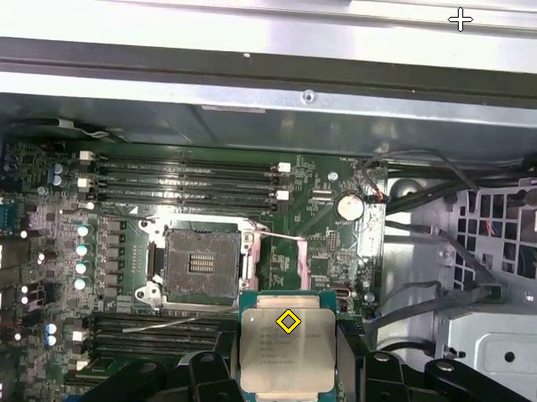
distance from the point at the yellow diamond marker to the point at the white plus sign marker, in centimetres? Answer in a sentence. The point at the white plus sign marker lies at a distance from the point at the yellow diamond marker of about 29.9 cm.
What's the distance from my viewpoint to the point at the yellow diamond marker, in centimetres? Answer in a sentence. The point at the yellow diamond marker sits 14.5 cm from the camera.
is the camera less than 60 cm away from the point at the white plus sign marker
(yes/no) yes
